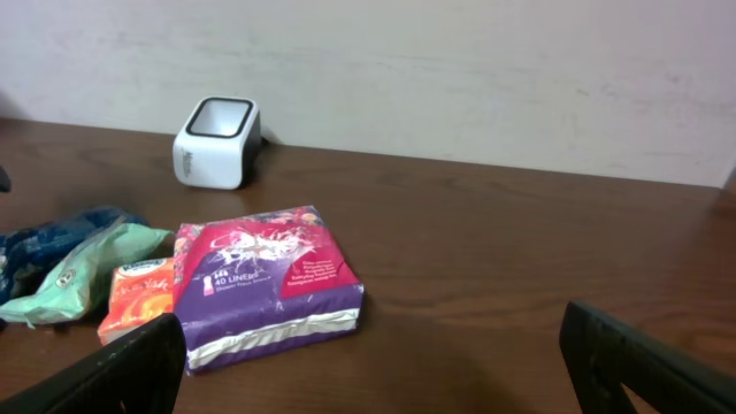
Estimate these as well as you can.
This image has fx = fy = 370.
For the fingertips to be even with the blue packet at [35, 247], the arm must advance 20 cm.
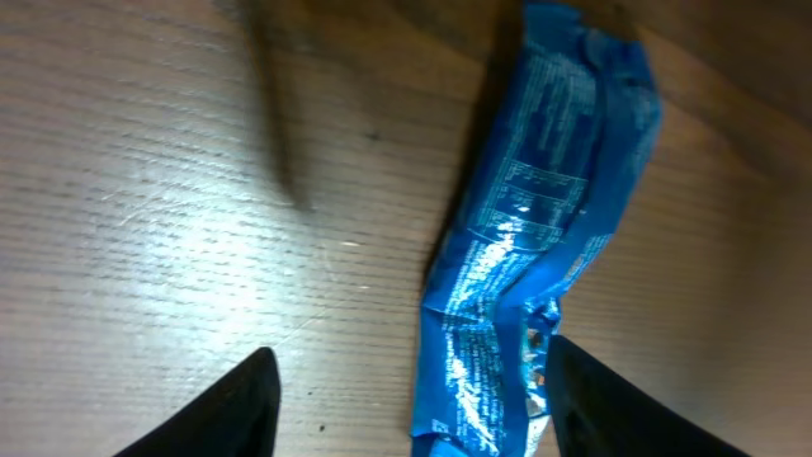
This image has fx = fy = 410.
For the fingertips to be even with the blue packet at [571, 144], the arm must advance 4 cm.
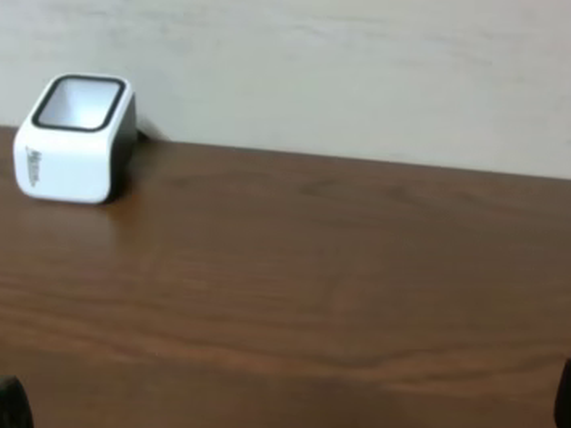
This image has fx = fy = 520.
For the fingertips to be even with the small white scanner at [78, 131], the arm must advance 39 cm.
